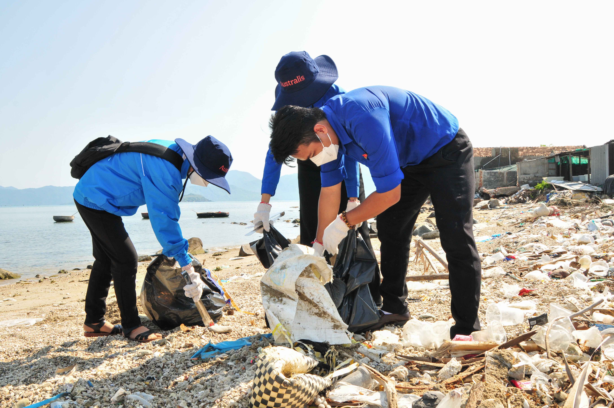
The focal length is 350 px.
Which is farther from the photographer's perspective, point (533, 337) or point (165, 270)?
point (165, 270)

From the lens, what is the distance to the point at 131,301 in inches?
104

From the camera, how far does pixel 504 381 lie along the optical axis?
4.70ft

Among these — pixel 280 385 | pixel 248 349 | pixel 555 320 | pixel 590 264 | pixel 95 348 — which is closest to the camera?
pixel 280 385

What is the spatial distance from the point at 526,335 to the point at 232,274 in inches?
190

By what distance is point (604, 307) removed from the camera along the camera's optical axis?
2.07 meters

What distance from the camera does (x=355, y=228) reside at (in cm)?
232

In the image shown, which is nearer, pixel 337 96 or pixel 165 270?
pixel 337 96

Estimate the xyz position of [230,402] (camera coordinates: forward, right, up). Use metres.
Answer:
(1.50, -0.33, -0.85)

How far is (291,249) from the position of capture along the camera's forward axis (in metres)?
1.96

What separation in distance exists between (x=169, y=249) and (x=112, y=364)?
0.75 metres

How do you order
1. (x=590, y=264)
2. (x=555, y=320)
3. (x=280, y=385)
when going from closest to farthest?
1. (x=280, y=385)
2. (x=555, y=320)
3. (x=590, y=264)

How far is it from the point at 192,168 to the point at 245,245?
6.02 metres

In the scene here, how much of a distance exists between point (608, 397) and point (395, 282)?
129cm

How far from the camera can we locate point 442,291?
3.15 meters

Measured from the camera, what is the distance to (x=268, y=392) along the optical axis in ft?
4.39

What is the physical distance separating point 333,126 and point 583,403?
1.52 meters

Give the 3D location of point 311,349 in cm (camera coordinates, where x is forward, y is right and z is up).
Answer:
(177, 2, -74)

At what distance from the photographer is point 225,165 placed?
2545 millimetres

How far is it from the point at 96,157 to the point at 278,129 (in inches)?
61.5

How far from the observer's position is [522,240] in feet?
17.5

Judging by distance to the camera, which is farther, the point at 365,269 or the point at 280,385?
the point at 365,269

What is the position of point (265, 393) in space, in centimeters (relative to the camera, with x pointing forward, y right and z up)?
(134, -16, -73)
